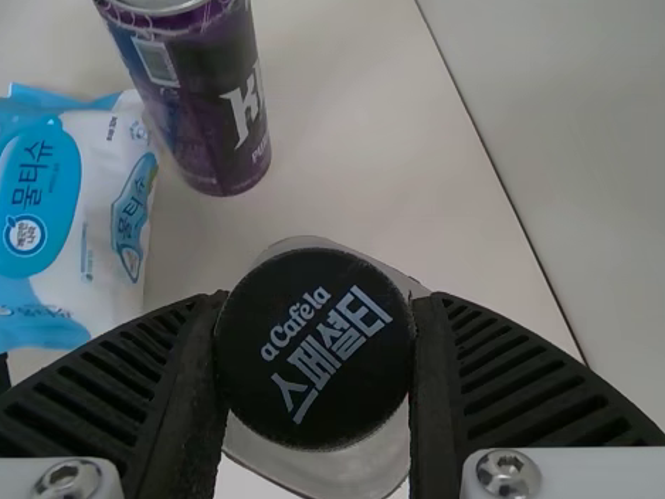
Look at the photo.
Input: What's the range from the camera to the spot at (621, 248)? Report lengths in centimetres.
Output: ~26.4 cm.
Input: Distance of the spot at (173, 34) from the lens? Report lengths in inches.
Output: ~8.0 in.
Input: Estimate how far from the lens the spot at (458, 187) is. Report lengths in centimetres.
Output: ~34.6 cm.
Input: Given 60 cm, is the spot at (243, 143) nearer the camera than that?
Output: Yep.
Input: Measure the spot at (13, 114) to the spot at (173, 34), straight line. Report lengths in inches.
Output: ~5.7 in.
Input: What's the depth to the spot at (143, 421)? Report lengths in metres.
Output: ~0.084 m.
